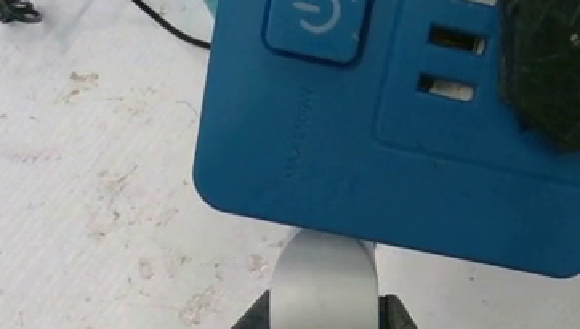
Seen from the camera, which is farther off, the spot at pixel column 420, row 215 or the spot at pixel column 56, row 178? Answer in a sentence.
When the spot at pixel column 420, row 215 and the spot at pixel column 56, row 178 are compared by camera distance, the farther is the spot at pixel column 56, row 178.
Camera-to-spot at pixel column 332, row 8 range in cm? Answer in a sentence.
The estimated depth of the spot at pixel column 332, row 8 from the camera is 8.9 cm.
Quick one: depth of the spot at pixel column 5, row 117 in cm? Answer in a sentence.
From where the picture was taken, the spot at pixel column 5, row 117 is about 38.2 cm away.
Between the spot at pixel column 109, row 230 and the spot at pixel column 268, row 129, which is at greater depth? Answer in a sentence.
Between the spot at pixel column 109, row 230 and the spot at pixel column 268, row 129, the one lying at greater depth is the spot at pixel column 109, row 230.
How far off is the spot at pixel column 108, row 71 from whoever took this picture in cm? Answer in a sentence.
The distance between the camera and the spot at pixel column 108, row 71 comes out to 37.8 cm.
